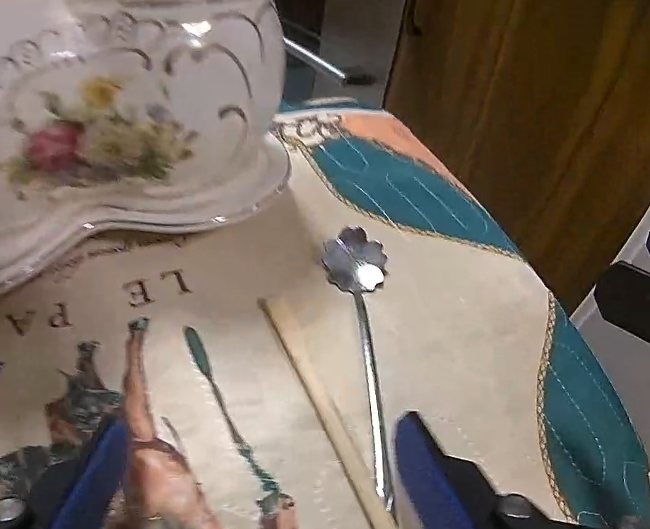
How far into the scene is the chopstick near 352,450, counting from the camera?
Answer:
13.0 centimeters.
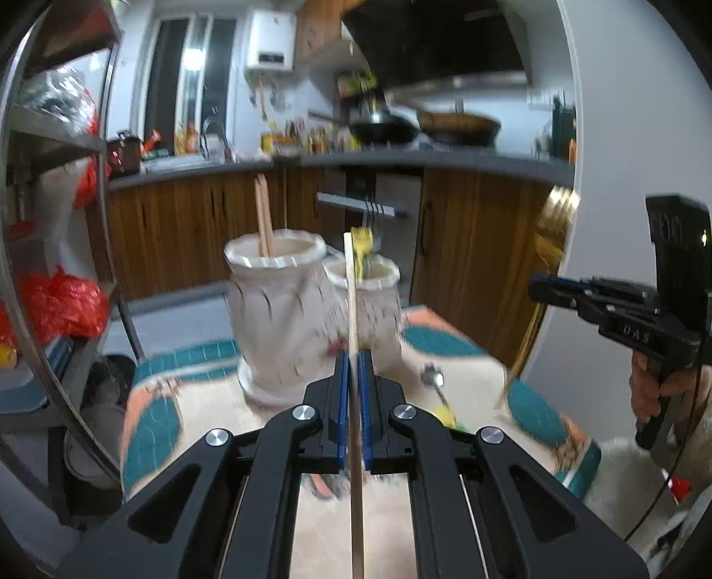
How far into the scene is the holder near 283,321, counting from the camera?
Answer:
20.2 centimeters.
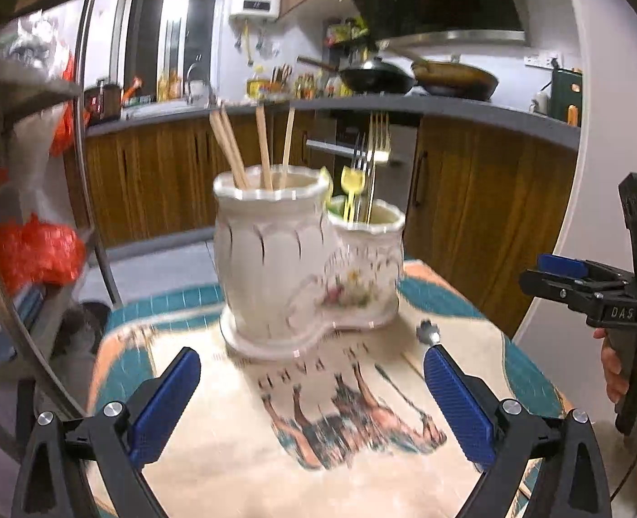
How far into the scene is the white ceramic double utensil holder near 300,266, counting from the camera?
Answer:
18.7 centimeters.
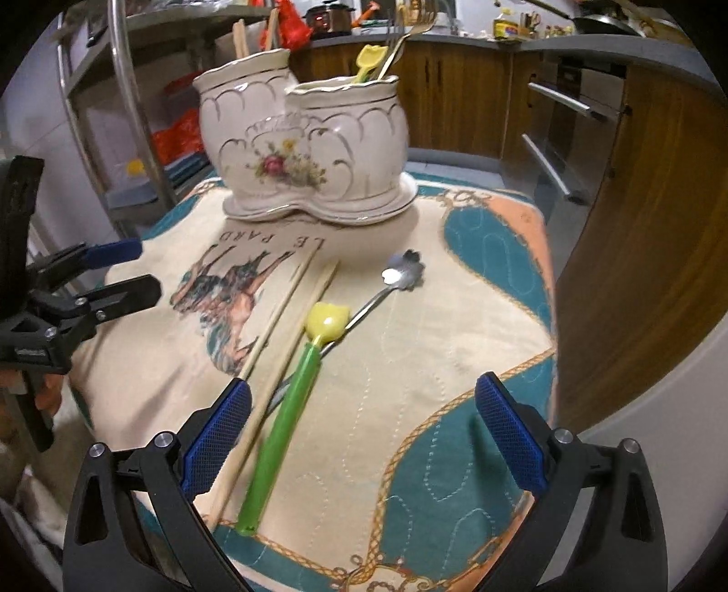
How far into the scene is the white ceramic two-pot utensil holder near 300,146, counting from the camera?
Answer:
16.7 centimeters.
